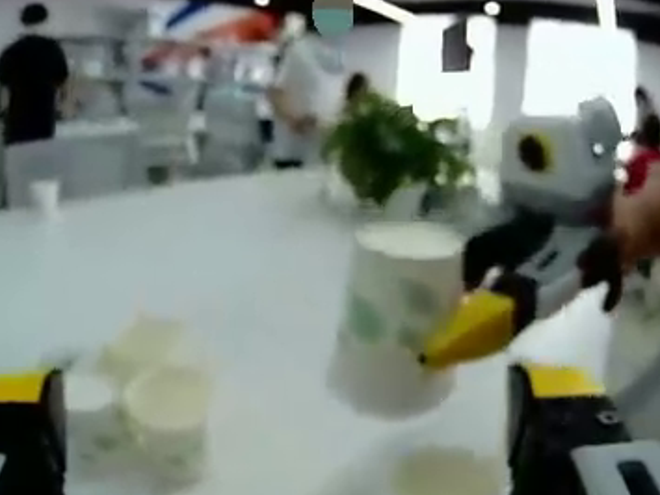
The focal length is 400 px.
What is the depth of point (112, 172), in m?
1.112
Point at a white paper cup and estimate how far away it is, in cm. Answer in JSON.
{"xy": [447, 490], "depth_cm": 17.5}
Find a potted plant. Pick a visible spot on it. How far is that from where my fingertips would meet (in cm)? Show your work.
Where the fingertips would meet: at (265, 356), depth ≈ 12.4 cm
Potted plant: at (380, 146), depth ≈ 85.5 cm
Forward = object depth − fingertip depth = 85.5 − 12.4 = 73.1 cm
Right of the fingertips ≈ 24.0 cm
Down from the fingertips ≈ -17.8 cm
Distance = √(forward² + right² + down²) = √(73.1² + 24.0² + (-17.8)²) = 79.0 cm
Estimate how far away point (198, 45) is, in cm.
537.1
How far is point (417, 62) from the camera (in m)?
5.632
